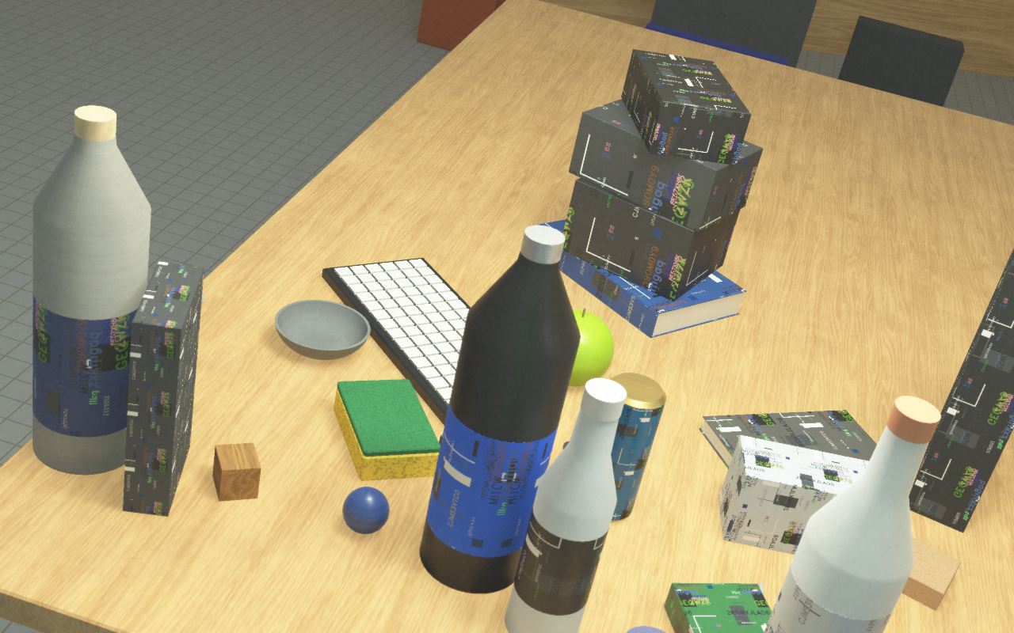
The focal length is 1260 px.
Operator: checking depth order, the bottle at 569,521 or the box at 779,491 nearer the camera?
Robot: bottle
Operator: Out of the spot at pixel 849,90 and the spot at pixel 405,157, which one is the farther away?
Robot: spot at pixel 849,90
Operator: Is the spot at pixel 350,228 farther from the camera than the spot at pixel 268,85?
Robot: no
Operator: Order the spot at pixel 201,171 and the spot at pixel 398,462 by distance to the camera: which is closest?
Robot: spot at pixel 398,462
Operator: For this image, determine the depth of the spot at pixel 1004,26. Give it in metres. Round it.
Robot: 5.0
